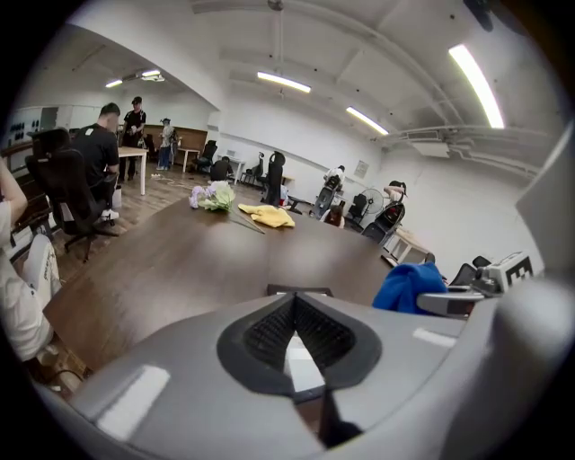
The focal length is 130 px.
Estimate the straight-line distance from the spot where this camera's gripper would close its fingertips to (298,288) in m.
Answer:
0.20

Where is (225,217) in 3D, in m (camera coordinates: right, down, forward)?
(-0.234, -0.038, 0.460)

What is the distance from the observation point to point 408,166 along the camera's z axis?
305.7 centimetres

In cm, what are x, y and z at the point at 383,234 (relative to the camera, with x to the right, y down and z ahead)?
(140.9, 9.9, 181.2)

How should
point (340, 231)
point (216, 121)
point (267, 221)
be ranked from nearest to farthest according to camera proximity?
point (267, 221), point (340, 231), point (216, 121)

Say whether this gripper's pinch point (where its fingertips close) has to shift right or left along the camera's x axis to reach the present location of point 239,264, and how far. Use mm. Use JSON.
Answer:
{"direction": "left", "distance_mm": 124}

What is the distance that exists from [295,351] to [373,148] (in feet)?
18.87

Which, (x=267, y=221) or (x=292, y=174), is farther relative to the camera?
(x=292, y=174)

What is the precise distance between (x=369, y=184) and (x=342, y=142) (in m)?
1.84

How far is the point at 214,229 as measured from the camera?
1.232 feet

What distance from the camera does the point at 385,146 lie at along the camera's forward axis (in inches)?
150.63

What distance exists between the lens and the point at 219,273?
0.25 metres

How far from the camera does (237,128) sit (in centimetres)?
350.4

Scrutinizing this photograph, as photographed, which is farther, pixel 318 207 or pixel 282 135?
pixel 282 135

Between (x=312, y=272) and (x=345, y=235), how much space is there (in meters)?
0.50

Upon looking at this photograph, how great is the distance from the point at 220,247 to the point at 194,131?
17.275 feet

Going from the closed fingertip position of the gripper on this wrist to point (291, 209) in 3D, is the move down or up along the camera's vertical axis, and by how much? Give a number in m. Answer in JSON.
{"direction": "up", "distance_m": 0.305}

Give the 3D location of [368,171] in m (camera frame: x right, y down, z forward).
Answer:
(2.882, -2.096, 4.330)

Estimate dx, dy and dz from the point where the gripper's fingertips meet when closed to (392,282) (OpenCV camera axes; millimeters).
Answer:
(150, 30, 62)

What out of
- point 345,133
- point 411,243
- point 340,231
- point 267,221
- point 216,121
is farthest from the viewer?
point 345,133

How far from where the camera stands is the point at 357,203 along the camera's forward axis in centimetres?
438.5

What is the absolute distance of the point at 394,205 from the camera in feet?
5.55

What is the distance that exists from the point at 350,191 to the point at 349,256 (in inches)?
185.66

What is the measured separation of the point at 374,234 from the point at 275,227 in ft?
6.37

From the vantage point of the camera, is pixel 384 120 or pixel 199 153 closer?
pixel 384 120

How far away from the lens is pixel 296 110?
3423 millimetres

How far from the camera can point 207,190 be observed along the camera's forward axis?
0.45 metres
